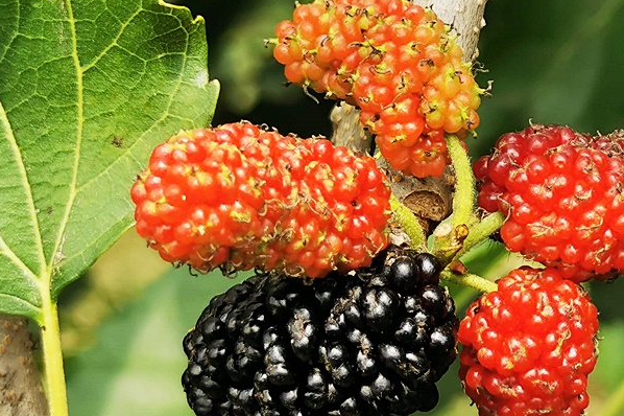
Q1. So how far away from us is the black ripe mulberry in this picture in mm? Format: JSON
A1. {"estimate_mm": 133}

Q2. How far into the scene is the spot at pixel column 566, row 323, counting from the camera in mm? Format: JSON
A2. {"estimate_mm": 135}

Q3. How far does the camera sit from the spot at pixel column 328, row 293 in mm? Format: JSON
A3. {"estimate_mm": 135}

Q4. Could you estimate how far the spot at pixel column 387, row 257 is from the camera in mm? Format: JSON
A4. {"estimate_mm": 135}

